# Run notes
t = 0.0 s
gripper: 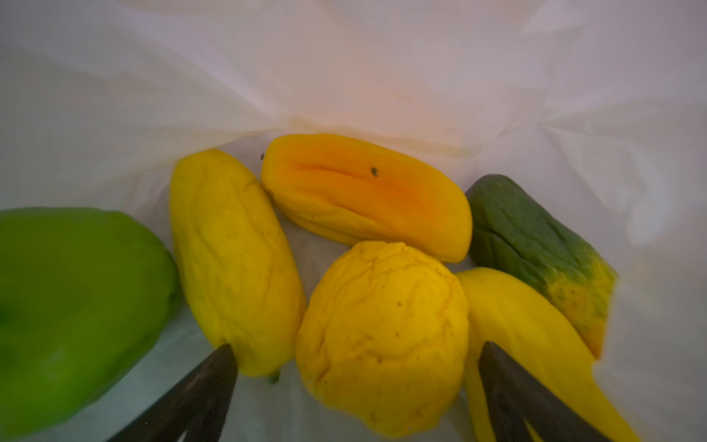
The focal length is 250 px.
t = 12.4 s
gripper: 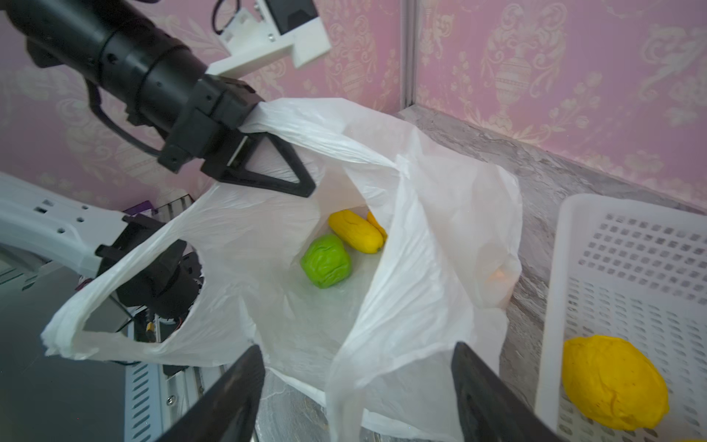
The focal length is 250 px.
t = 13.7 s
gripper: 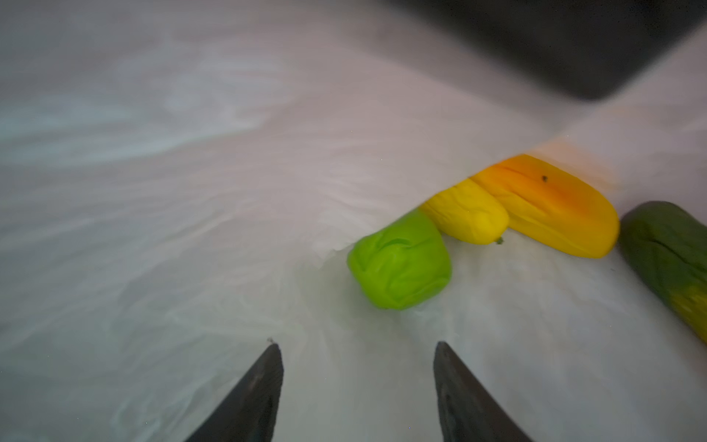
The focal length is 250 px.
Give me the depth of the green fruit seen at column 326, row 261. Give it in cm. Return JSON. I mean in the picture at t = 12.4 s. {"result_cm": 35.5}
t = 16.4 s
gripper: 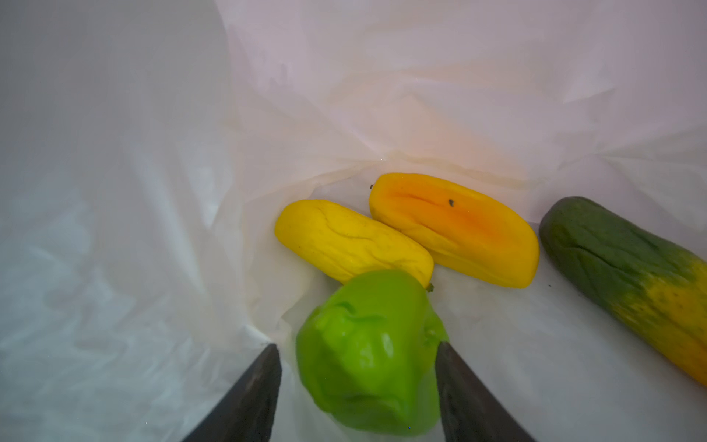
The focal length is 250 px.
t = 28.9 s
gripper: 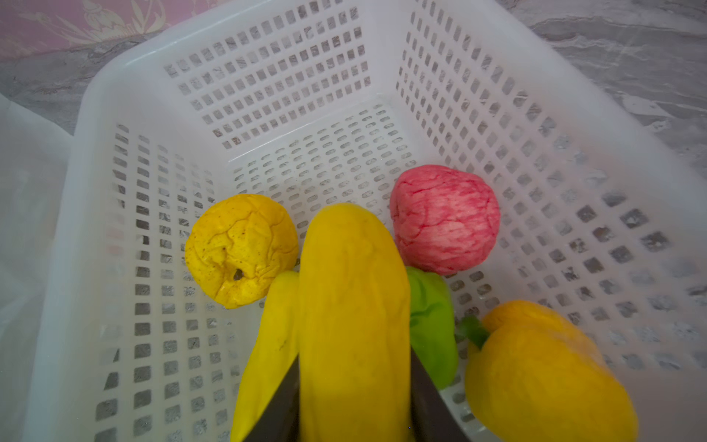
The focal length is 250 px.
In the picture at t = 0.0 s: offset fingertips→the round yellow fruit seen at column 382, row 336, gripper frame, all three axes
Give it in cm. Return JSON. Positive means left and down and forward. {"left_cm": -1.0, "down_cm": -1.4, "forward_cm": -0.3}
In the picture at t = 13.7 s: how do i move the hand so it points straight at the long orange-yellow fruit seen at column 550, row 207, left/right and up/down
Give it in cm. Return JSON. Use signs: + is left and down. {"left_cm": -15.4, "down_cm": -0.6}
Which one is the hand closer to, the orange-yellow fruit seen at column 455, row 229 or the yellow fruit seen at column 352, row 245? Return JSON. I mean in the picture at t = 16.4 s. {"result": "yellow fruit"}
